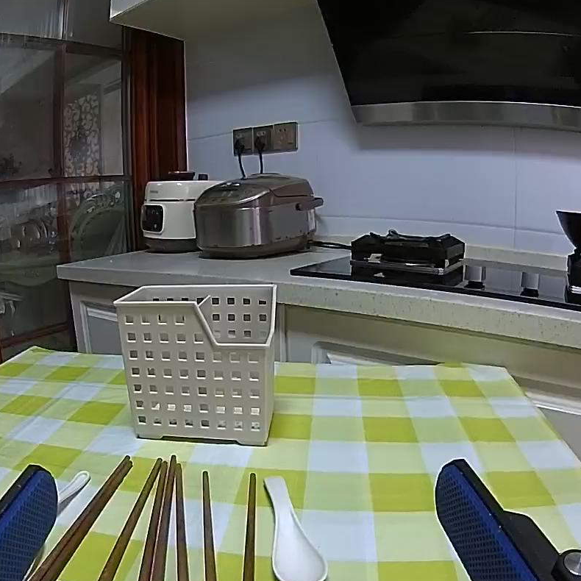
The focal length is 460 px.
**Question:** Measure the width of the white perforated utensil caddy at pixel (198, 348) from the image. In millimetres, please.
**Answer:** 146 mm

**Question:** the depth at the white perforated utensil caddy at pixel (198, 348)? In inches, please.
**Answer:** 17 in

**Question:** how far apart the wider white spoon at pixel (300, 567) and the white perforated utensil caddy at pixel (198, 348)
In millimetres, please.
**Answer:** 222 mm

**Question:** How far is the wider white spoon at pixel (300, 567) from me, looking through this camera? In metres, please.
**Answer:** 0.27 m

